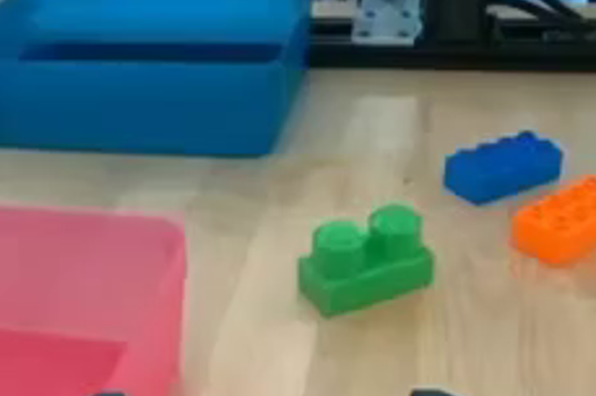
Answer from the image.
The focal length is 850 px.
Q1. Find the distance between the small green studded brick near x=368, y=267 and the camera.
A1. Maybe 42.3 centimeters.

Q2. Length of the small green studded brick near x=368, y=267?
A2. Somewhere around 6.4 centimeters.

Q3. In the real world, how wide is the small green studded brick near x=368, y=267?
A3. I'd estimate 4.1 centimeters.

Q4. What's the depth to the blue block near x=506, y=168?
A4. I'd say 49.8 centimeters.

